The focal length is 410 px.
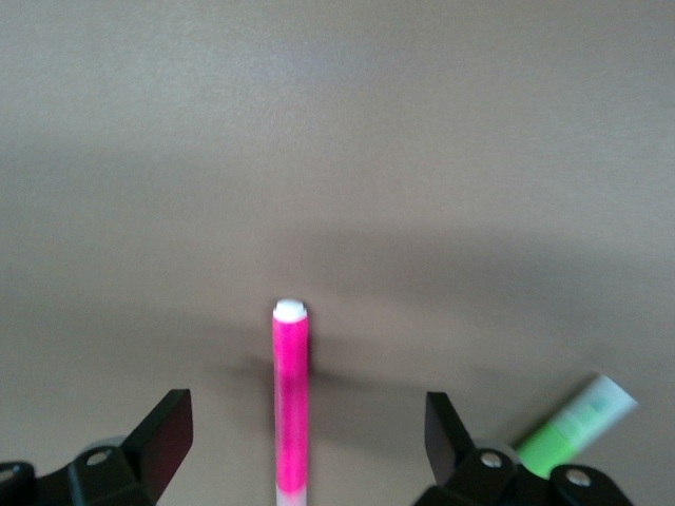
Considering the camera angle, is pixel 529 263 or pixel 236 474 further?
pixel 236 474

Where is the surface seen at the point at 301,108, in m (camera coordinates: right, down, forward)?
(-0.017, -0.062, 0.172)

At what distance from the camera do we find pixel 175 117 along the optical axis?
0.175 m

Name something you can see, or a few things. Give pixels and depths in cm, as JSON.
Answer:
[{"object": "green pen", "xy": [575, 426], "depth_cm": 18.9}, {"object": "pink pen", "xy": [290, 406], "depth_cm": 19.2}]

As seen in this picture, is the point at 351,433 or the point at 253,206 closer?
the point at 253,206

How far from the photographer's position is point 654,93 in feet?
0.543

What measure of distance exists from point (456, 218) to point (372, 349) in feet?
0.236

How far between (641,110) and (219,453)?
0.826 feet

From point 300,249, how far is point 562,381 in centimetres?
14.0

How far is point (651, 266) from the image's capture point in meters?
0.180

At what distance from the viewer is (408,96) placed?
0.170 meters

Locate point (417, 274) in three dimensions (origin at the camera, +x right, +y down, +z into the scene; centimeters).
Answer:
(3.5, 0.9, 18.6)

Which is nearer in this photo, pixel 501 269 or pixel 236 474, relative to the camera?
pixel 501 269

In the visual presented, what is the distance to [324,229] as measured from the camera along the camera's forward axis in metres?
0.183

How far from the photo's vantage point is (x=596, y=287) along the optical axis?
0.183m

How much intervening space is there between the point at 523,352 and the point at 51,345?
9.07 inches

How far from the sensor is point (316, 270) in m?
0.187

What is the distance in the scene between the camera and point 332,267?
0.187m
